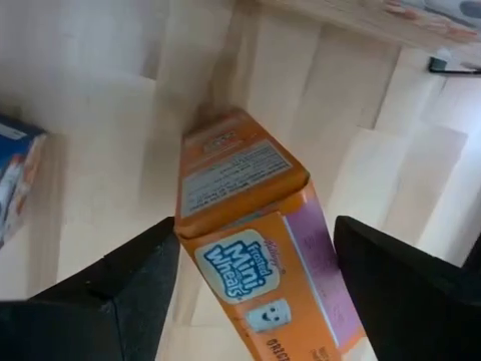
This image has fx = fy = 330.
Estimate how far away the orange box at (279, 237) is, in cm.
9.6
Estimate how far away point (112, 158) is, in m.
0.206
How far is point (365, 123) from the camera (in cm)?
22.5
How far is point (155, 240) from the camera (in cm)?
8.7
